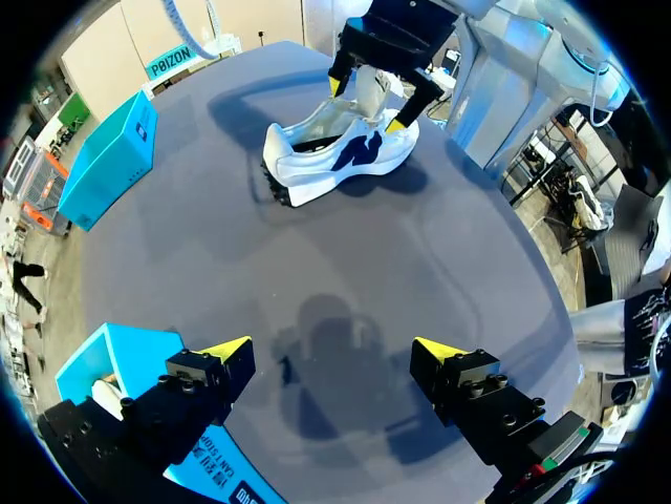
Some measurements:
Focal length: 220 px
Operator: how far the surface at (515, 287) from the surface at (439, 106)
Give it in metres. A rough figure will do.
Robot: Just about 2.17 m.
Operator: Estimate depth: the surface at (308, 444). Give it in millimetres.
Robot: Estimated at 217 mm.
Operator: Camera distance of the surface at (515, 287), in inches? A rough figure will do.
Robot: Depth: 11 in.
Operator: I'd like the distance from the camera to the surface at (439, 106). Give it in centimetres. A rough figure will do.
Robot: 164 cm or so.
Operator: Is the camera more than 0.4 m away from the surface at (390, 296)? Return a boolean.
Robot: False
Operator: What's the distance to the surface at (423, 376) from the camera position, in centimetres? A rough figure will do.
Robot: The camera is 9 cm from the surface at (423, 376).
